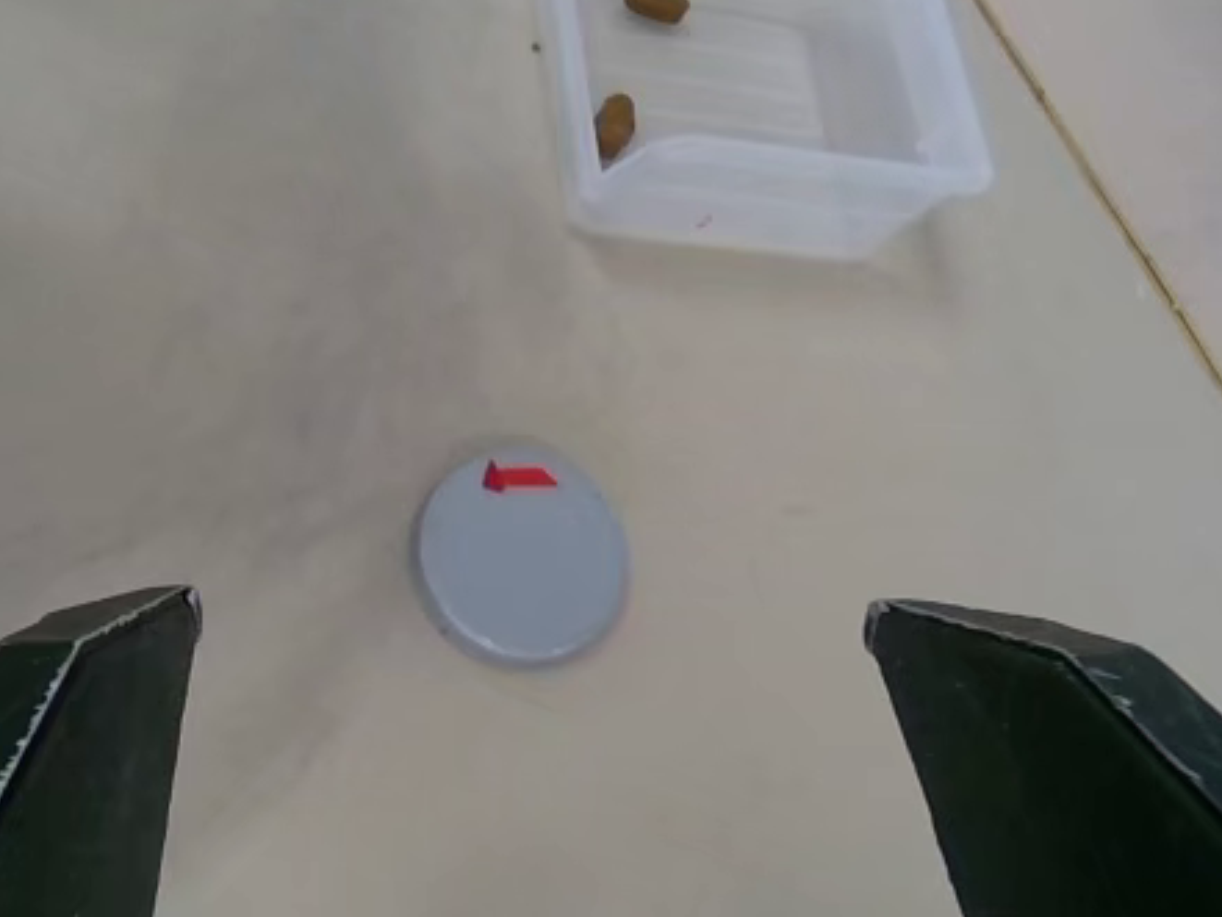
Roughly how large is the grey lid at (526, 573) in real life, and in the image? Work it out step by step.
Physical span: about 5.2 cm
Endpoints: (470, 460), (569, 658)
Span in the image = sqrt((569 - 470)^2 + (658 - 460)^2) = 221 px
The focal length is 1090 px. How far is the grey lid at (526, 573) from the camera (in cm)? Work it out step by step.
Depth = focal length * physical span / span in the image = 1090 * 5.2 / 221 = 25.6 cm
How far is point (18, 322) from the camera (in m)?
0.246
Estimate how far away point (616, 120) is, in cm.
29.5
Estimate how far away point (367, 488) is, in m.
0.255
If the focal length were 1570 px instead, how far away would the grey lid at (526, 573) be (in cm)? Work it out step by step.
Depth = focal length * physical span / span in the image = 1570 * 5.2 / 221 = 36.9 cm
